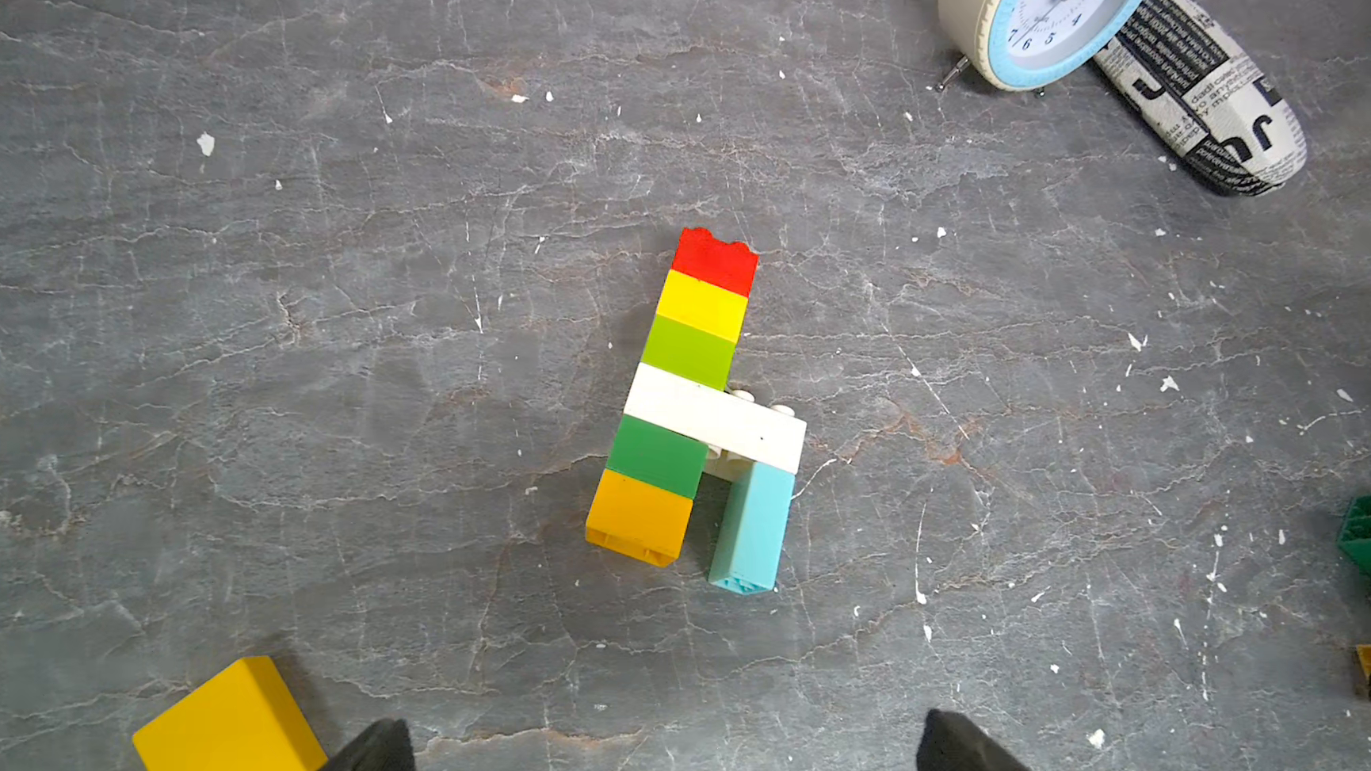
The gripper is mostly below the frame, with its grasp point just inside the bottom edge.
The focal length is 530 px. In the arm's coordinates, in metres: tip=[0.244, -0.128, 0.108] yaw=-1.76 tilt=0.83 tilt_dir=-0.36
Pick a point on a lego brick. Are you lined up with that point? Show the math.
Lego brick: at (227, 750)
Going straight down, the gripper lands at: (618, 708)
Offset right in the image ≈ -0.113 m
Offset up in the image ≈ -0.007 m
Image right, in the arm's axes = (cos(yaw), sin(yaw)) = (cos(-1.76), sin(-1.76)) = (-0.188, -0.982)
Image up, in the arm's axes = (-sin(yaw), cos(yaw)) = (0.982, -0.188)
Move = offset right * image right + offset up * image up = -0.113 * (-0.188, -0.982) + (-0.007) * (0.982, -0.188) = (0.014, 0.112) m
Goal = tip + move = (0.244, -0.128) + (0.014, 0.112) = (0.258, -0.016) m
Distance to move = sqrt(0.014^2 + 0.112^2) = 0.113 m
Lined up (within 0.02 m)? 0.113 >= 0.02, so no
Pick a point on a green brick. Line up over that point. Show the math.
Green brick: at (654, 456)
Going straight down, the gripper lands at: (618, 708)
Offset right in the image ≈ 0.007 m
Offset up in the image ≈ 0.075 m
Image right, in the arm's axes = (cos(yaw), sin(yaw)) = (cos(-1.76), sin(-1.76)) = (-0.188, -0.982)
Image up, in the arm's axes = (-sin(yaw), cos(yaw)) = (0.982, -0.188)
Move = offset right * image right + offset up * image up = 0.007 * (-0.188, -0.982) + 0.075 * (0.982, -0.188) = (0.072, -0.021) m
Goal = tip + move = (0.244, -0.128) + (0.072, -0.021) = (0.316, -0.149) m
Distance to move = sqrt(0.072^2 + (-0.021)^2) = 0.075 m
Lined up already (within 0.02 m)? 0.075 >= 0.02, so no
